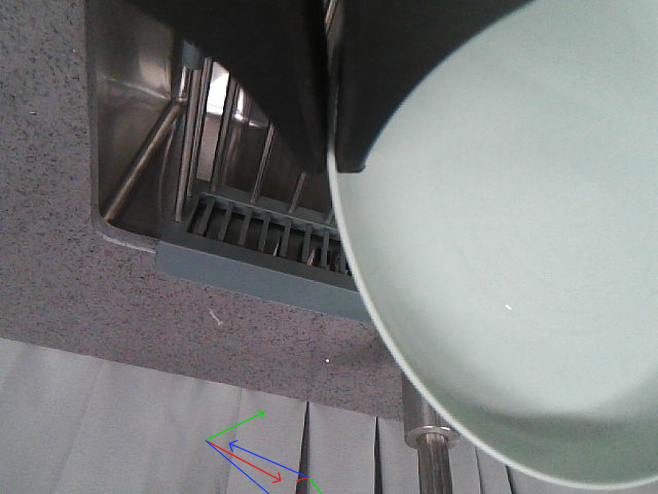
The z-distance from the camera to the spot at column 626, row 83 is 15.2cm.
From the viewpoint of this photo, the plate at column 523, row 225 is 15.0cm away.
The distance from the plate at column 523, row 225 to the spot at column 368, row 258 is 5.3cm.
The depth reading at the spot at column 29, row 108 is 31.9cm.
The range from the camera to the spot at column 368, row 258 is 12.8cm.
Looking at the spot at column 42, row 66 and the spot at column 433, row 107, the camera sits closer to the spot at column 433, row 107.
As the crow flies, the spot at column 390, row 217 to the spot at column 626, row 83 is 8.3cm.
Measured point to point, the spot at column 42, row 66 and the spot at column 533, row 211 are 28.8cm apart.
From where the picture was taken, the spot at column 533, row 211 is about 15.1cm away.
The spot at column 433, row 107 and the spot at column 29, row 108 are 28.4cm apart.
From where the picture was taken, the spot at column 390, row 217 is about 13.9cm away.
